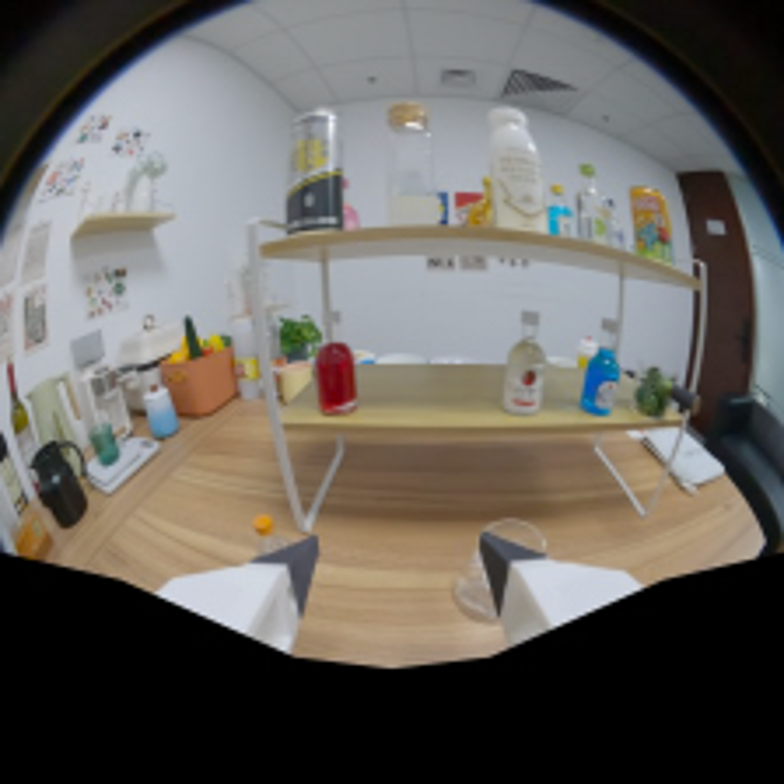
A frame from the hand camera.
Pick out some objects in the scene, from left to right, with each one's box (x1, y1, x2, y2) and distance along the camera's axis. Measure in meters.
1. orange basket: [161, 346, 238, 416]; 0.633 m
2. white bottle: [231, 315, 262, 399]; 0.734 m
3. two-tier wooden shelf: [248, 220, 707, 532]; 0.321 m
4. green potted plant: [280, 315, 322, 360]; 1.425 m
5. black and silver can: [287, 108, 343, 234]; 0.201 m
6. red bottle: [315, 343, 357, 416]; 0.279 m
7. clear glass bottle: [388, 102, 441, 224]; 0.198 m
8. clear glass: [452, 518, 546, 623]; 0.228 m
9. white bottle: [490, 108, 550, 234]; 0.203 m
10. clear glass bottle: [504, 312, 546, 416]; 0.259 m
11. clear glass bottle: [550, 186, 574, 238]; 0.285 m
12. clear glass bottle: [578, 164, 606, 245]; 0.197 m
13. blue bottle: [581, 318, 620, 416]; 0.250 m

